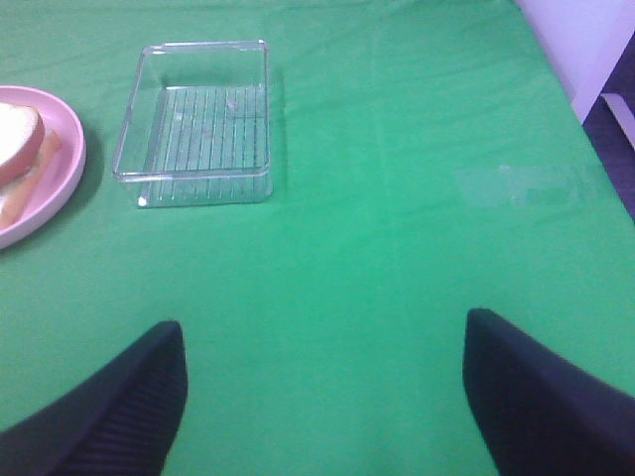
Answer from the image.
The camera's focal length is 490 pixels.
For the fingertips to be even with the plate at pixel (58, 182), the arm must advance 0.349 m.
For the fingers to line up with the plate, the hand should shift 0.233 m left.
